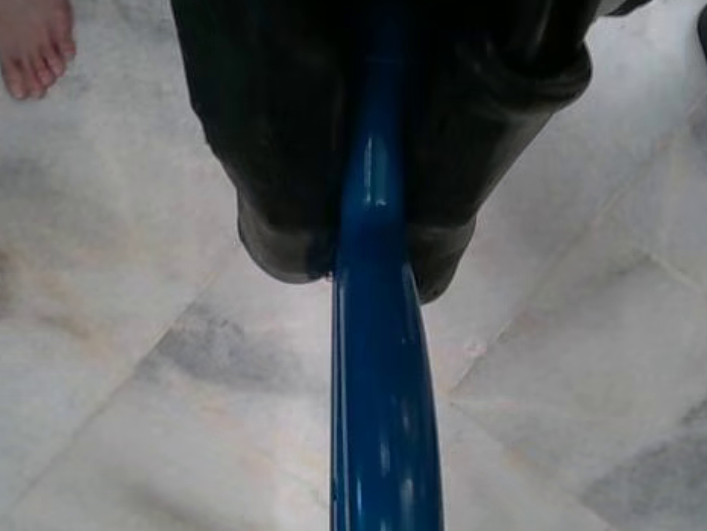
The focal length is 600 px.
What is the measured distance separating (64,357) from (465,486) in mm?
442

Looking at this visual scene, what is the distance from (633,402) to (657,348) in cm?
5.6

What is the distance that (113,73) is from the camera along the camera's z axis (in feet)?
2.043

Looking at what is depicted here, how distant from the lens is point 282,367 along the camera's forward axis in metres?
0.614

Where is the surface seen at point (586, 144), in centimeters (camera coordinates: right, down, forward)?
(21.3, -11.0, 56.8)

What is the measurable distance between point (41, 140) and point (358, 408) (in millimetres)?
674

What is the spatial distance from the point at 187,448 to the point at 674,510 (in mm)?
489

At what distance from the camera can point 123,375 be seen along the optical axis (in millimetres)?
635

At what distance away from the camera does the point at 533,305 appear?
0.580 m

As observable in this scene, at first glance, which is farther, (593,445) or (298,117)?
(593,445)

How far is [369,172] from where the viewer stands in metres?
0.066

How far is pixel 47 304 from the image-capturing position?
646mm

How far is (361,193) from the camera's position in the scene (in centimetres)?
6.6

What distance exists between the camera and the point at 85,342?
0.640 meters

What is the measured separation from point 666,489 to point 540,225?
0.282 metres

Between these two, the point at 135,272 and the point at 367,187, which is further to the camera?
the point at 135,272

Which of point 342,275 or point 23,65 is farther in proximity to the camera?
point 23,65

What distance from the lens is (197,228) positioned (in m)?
0.620

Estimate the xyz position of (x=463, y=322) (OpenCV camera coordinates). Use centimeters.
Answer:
(10.6, 5.5, 58.6)

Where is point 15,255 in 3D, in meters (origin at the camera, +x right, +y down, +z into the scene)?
(-0.364, -0.011, 0.647)

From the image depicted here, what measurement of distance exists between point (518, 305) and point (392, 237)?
540mm
